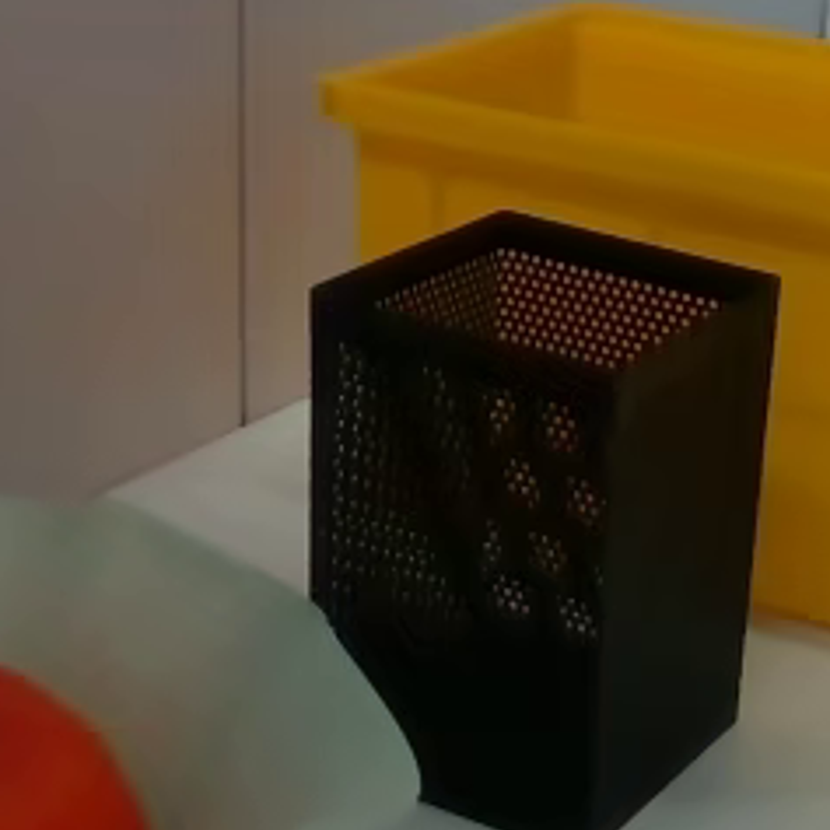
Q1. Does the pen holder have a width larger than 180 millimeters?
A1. no

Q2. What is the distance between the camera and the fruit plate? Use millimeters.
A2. I'd say 398 millimeters.

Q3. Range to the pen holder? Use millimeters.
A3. 410 millimeters or so.

